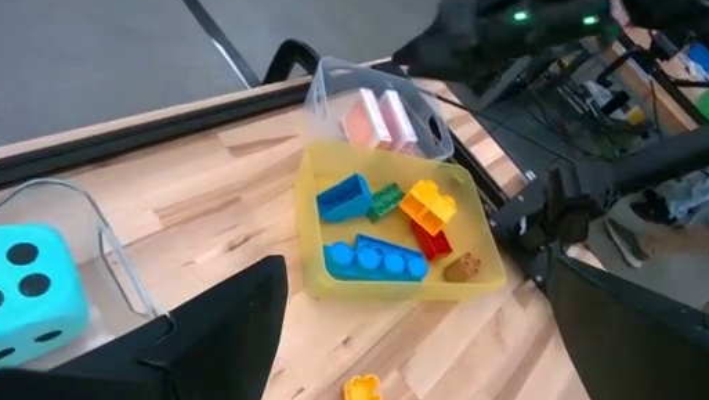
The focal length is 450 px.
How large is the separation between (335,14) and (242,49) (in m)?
0.68

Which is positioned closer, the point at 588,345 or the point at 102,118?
the point at 588,345

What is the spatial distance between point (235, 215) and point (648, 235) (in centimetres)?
259.9

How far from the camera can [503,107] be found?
242.9 centimetres

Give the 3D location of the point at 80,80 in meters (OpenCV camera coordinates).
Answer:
(-0.869, -0.379, 1.473)

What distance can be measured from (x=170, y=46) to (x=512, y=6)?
1.60 m

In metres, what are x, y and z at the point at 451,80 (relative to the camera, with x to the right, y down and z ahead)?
(0.110, -0.134, 0.500)

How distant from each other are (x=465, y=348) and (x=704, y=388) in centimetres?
53.0

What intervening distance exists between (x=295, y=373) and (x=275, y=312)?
38.2cm

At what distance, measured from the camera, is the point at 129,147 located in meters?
0.49

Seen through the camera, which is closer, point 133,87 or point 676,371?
point 676,371

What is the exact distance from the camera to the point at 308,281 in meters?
0.49

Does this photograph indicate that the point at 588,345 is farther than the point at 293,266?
No

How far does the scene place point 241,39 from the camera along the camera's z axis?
192.1 cm

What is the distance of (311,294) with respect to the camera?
1.623ft

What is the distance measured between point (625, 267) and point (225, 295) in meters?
2.64

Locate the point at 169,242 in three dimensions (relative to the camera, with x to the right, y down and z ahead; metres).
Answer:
(-0.186, 0.043, 0.463)

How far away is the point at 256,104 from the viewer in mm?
605

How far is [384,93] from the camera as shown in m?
0.66

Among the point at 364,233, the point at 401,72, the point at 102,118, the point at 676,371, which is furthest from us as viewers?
the point at 102,118

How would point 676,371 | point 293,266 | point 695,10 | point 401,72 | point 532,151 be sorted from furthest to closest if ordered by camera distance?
point 532,151 > point 401,72 > point 293,266 > point 695,10 > point 676,371

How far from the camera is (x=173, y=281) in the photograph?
0.44m

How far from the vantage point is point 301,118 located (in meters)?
0.65
